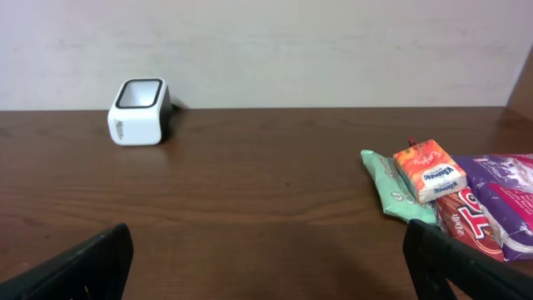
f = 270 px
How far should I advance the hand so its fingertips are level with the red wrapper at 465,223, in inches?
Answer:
5.9
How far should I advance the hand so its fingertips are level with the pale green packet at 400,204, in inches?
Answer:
7.3
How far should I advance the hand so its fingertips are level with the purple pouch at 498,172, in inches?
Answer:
8.1
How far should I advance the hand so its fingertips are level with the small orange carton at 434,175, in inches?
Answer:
7.7
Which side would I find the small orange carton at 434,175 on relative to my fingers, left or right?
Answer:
right
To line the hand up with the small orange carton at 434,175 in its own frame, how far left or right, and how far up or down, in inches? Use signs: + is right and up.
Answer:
(7.6, -3.3)
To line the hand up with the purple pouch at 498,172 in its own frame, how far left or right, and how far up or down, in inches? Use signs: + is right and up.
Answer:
(10.8, -3.3)
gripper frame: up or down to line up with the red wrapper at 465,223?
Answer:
down
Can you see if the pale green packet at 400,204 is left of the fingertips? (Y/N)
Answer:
N
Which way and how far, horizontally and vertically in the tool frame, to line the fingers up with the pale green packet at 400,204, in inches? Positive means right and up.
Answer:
(6.2, -4.6)
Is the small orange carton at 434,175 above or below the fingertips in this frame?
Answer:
above
